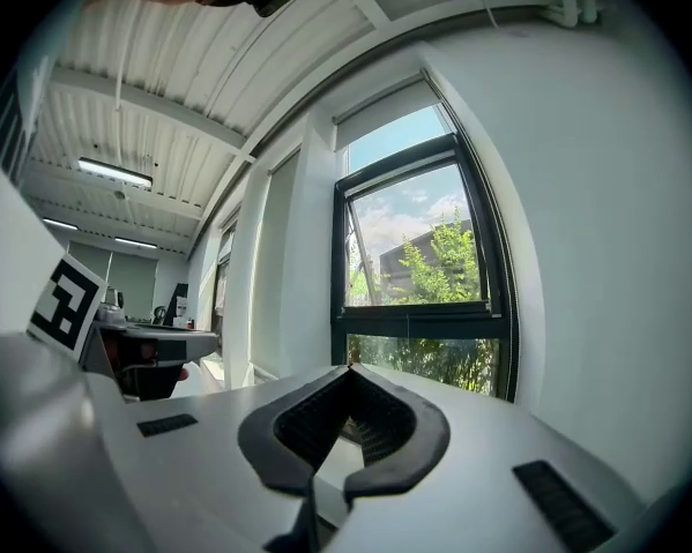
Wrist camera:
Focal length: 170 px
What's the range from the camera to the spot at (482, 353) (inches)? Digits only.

21.6

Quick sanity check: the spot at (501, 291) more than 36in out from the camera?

Nope.

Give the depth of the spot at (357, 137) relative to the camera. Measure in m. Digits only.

0.938

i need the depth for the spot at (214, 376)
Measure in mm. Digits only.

1362

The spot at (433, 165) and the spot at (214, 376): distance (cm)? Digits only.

243.0

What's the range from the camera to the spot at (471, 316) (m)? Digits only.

0.519

